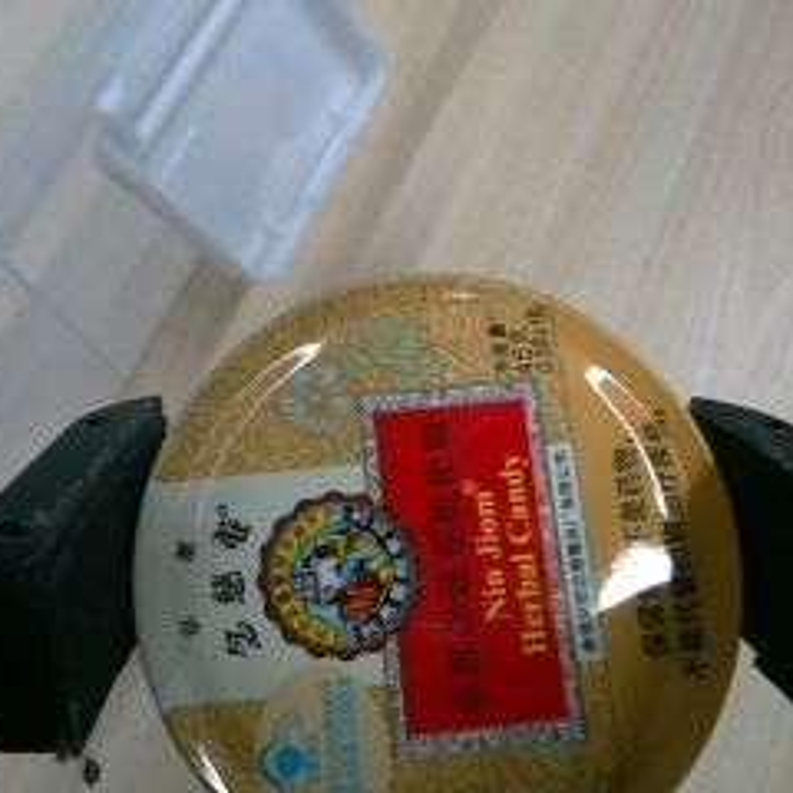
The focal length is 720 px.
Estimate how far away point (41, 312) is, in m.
0.22
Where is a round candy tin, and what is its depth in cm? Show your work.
Position in the image: (441, 560)
Opposite edges: (140, 531), (731, 531)
Size in the image = 731 - 140 = 591 px
Real size ~ 6.5 cm
Distance = focal length * real size / size in the image = 720 * 6.5 / 591 = 7.9 cm
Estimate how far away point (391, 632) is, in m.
0.07
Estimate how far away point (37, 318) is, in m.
0.22
